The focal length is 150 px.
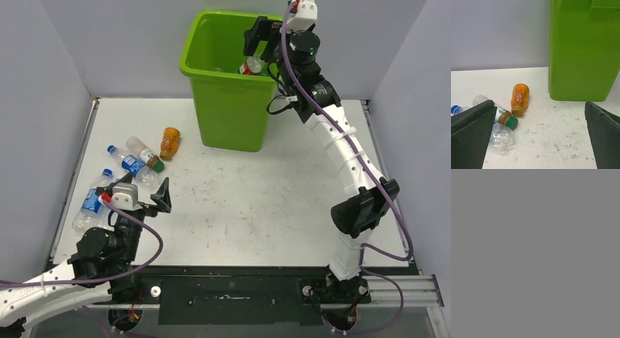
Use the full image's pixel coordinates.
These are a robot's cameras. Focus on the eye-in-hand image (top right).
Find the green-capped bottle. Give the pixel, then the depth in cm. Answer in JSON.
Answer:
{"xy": [502, 116], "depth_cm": 46.6}

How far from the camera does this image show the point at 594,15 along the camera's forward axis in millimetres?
375

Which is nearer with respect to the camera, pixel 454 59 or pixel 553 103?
pixel 553 103

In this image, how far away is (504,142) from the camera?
41.0cm

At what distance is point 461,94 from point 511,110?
8.83 inches

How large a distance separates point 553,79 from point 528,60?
268mm

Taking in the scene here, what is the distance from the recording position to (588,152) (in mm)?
419

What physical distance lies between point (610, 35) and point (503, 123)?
1.308 ft

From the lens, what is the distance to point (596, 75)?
19.69 inches

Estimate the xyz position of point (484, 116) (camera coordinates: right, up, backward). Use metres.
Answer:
(-0.041, -0.025, -0.123)

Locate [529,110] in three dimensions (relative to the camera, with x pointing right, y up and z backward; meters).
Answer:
(-0.020, -0.093, -0.548)

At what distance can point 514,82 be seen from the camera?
2.228 feet

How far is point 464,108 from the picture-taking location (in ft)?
1.787

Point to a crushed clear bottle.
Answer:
(499, 137)

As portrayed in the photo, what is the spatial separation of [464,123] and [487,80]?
62.2 centimetres

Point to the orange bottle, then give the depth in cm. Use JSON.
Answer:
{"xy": [519, 98], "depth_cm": 51.9}

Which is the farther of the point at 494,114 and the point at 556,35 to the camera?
the point at 556,35

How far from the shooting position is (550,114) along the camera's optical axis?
533mm

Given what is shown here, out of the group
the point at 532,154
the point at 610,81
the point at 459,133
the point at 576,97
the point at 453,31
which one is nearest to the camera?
the point at 459,133

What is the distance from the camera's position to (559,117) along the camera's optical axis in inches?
20.53
